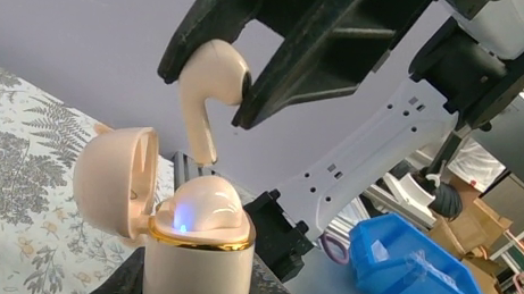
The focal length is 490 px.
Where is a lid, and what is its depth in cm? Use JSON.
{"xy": [116, 165], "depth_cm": 9.1}
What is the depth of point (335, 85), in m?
0.17
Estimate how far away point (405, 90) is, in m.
0.50
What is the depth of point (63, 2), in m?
0.69
